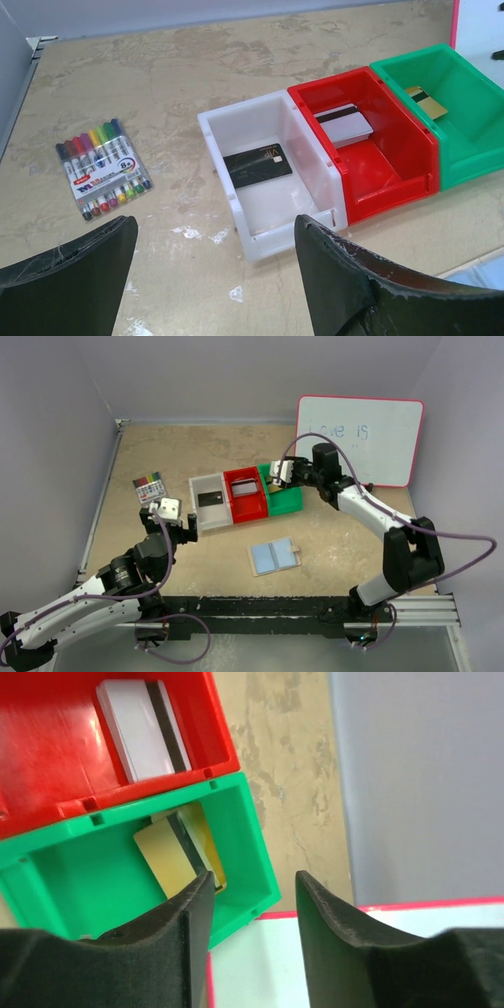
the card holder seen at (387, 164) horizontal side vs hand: Right
